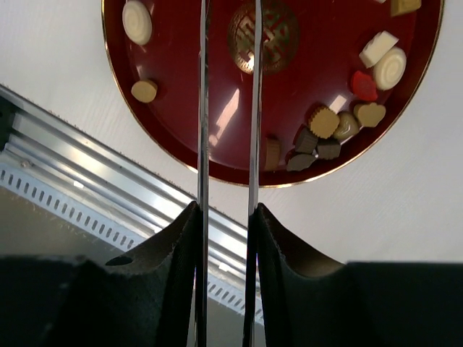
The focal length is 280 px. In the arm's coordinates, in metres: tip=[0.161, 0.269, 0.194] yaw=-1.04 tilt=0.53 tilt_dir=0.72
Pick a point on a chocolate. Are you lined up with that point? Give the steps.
Chocolate: pixel (328, 148)
Spot straight below the gripper: (247, 135)
Offset right in the picture ≈ 0.085 m
Offset up in the picture ≈ -0.008 m
Picture right, in the arm's axes = (cos(yaw), sin(yaw)) = (cos(-1.04), sin(-1.04)) = (0.506, -0.862)
Picture up, in the arm's axes = (-sin(yaw), cos(yaw)) = (0.862, 0.506)
Move = offset right * picture right + offset up * picture up = 0.085 * (0.506, -0.862) + (-0.008) * (0.862, 0.506) = (0.036, -0.077) m
Goal = tip + move = (0.161, 0.269) + (0.036, -0.077) = (0.197, 0.192) m
Length of the move = sqrt(0.036^2 + (-0.077)^2) = 0.085 m
Lined up (within 0.02 m)? 0.085 >= 0.02, so no
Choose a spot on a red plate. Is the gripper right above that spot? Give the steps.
Red plate: pixel (317, 37)
Spot straight below the gripper: (247, 135)
Offset right in the picture ≈ 0.064 m
Offset up in the picture ≈ 0.098 m
Picture right, in the arm's axes = (cos(yaw), sin(yaw)) = (cos(-1.04), sin(-1.04)) = (0.506, -0.862)
Picture up, in the arm's axes = (-sin(yaw), cos(yaw)) = (0.862, 0.506)
Move = offset right * picture right + offset up * picture up = 0.064 * (0.506, -0.862) + 0.098 * (0.862, 0.506) = (0.117, -0.006) m
Goal = tip + move = (0.161, 0.269) + (0.117, -0.006) = (0.278, 0.263) m
Length of the move = sqrt(0.117^2 + (-0.006)^2) = 0.117 m
Lined up (within 0.02 m)? 0.117 >= 0.02, so no
